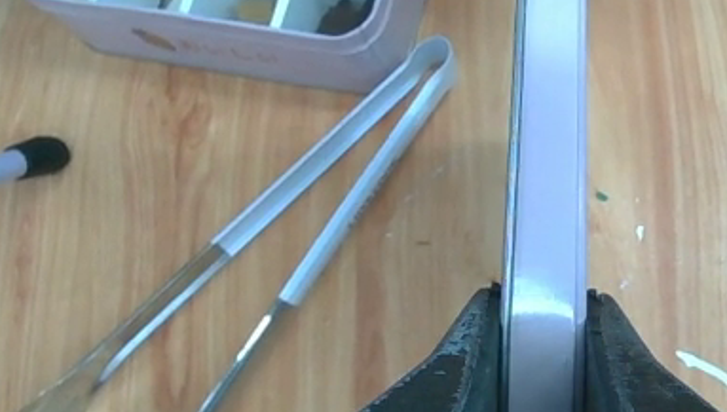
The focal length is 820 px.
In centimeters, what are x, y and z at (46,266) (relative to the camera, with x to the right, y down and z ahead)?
(-15.1, 3.0, 44.6)

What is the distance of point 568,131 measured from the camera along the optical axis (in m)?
0.128

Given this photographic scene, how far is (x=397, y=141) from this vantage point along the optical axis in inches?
15.80

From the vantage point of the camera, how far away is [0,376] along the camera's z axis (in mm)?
436

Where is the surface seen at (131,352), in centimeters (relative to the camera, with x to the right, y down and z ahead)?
(-10.6, 6.9, 42.1)

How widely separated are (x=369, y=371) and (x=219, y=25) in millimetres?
171

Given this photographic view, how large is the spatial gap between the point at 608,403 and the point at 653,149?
0.315m

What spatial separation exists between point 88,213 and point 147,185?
3.2cm

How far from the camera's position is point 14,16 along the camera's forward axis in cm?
49.6

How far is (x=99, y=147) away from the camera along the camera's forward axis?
0.459 meters

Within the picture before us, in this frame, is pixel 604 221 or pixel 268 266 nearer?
pixel 604 221

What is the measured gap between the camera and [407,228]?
15.83 inches

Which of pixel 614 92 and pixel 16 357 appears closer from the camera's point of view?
pixel 614 92

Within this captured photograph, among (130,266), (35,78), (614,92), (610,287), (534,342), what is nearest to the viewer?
(534,342)

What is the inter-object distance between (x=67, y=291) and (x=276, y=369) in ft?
0.373

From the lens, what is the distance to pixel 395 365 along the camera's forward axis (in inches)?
15.15

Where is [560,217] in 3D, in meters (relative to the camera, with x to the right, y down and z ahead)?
(0.030, 0.002, 0.124)

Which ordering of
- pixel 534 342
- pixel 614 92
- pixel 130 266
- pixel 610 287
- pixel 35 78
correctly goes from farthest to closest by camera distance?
pixel 35 78
pixel 130 266
pixel 614 92
pixel 610 287
pixel 534 342

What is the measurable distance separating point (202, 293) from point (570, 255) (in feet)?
1.048

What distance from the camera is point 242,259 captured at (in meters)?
0.421

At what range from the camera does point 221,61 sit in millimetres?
439

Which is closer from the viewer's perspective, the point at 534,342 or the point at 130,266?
the point at 534,342

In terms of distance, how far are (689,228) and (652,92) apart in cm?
7.2
